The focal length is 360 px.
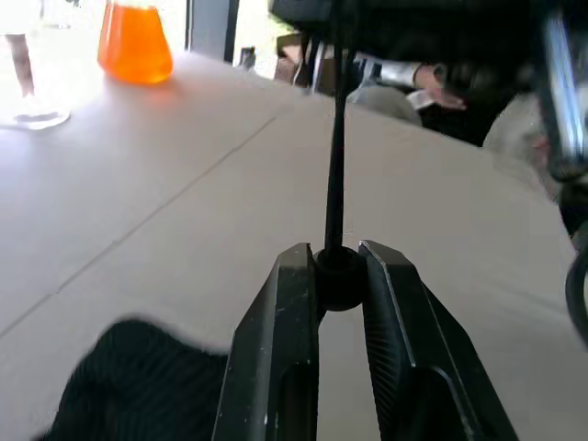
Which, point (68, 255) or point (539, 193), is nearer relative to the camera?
point (68, 255)

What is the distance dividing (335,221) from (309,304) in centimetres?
3.4

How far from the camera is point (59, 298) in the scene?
0.226 m

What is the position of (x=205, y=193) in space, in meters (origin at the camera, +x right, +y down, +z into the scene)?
(-0.084, -0.028, 0.342)

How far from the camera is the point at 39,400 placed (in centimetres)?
17.2

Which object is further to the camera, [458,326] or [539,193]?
[539,193]

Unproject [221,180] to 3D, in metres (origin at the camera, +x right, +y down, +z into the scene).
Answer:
(-0.073, -0.042, 0.364)

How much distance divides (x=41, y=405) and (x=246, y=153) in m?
0.304

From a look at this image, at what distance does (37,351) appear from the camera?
0.195 m

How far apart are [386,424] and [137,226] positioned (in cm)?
26.8

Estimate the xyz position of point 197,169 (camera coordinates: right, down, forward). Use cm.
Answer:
(-9.9, -5.5, 37.2)

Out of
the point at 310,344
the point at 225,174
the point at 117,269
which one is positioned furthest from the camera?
the point at 225,174

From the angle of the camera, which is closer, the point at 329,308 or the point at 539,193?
the point at 329,308

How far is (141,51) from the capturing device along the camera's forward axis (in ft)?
1.570

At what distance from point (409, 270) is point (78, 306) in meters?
0.220

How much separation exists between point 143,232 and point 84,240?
4.1 centimetres

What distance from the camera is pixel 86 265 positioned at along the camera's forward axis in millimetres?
251

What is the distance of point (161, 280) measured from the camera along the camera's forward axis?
0.253 meters

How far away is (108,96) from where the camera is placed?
1.518 ft

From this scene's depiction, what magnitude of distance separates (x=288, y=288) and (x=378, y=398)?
0.028 metres

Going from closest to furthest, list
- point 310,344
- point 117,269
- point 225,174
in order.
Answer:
point 310,344, point 117,269, point 225,174

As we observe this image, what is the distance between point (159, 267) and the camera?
26.1 cm

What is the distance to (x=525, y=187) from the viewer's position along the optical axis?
1.574 ft
